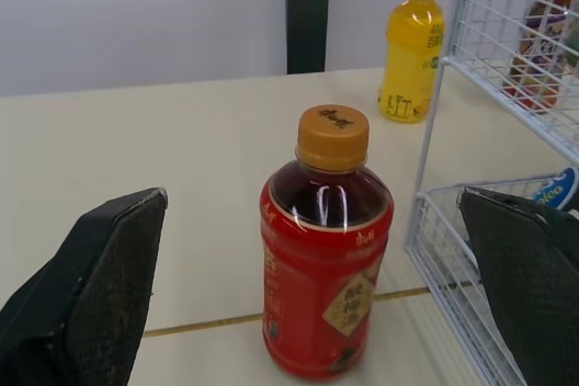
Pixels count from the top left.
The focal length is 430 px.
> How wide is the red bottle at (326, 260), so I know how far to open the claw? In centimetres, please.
Approx. 5.5 centimetres.
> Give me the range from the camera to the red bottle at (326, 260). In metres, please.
Approx. 0.182 metres.
